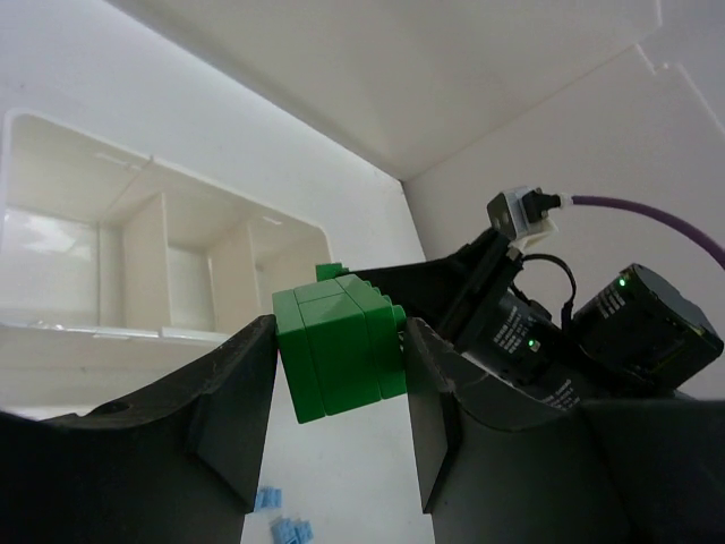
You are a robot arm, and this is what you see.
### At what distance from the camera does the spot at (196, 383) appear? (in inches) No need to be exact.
~3 in

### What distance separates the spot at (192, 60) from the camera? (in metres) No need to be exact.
~0.56 m

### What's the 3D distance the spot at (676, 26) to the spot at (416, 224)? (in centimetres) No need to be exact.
~59 cm

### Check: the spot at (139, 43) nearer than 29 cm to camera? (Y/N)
N

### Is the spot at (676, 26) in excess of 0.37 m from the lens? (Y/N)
Y

